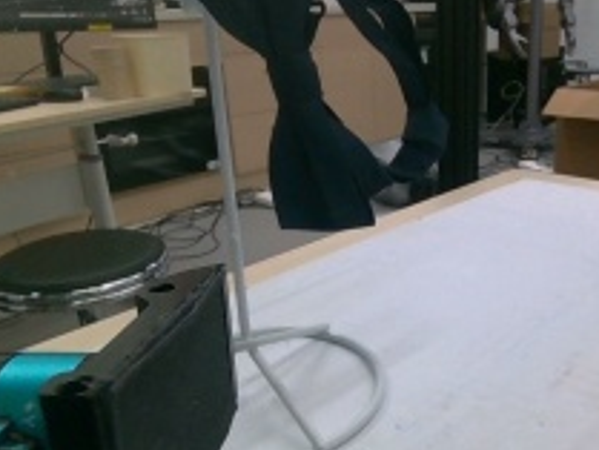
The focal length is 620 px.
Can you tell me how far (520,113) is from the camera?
3.634 meters

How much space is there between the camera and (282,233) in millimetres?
2506

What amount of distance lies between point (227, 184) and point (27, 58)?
233.9 cm

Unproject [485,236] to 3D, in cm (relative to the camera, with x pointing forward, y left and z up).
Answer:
(53.6, -16.5, -1.0)

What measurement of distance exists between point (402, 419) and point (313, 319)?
12.7 cm

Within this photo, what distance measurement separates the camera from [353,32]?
3276 millimetres

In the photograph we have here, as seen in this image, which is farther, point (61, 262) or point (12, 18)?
point (12, 18)

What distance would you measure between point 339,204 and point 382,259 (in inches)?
10.80

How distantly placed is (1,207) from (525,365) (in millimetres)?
1758

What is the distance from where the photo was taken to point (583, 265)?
45.9 centimetres

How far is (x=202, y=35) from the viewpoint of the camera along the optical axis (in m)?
2.772

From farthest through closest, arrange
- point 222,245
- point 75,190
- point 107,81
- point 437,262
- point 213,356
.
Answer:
point 222,245 > point 75,190 > point 107,81 > point 437,262 > point 213,356

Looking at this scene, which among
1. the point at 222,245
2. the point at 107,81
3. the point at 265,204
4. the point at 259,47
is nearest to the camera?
the point at 259,47

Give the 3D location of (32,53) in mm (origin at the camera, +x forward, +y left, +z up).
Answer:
(2409, 912, 594)

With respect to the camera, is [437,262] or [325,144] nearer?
[325,144]

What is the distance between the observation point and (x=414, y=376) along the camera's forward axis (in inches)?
13.30

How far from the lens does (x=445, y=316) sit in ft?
1.319

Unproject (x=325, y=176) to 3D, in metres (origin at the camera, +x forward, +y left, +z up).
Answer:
(0.236, -0.010, 0.018)

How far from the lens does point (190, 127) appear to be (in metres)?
2.928

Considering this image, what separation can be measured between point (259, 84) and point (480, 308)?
8.792ft

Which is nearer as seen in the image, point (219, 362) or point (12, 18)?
point (219, 362)

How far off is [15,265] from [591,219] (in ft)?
3.359

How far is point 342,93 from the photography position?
10.842 feet
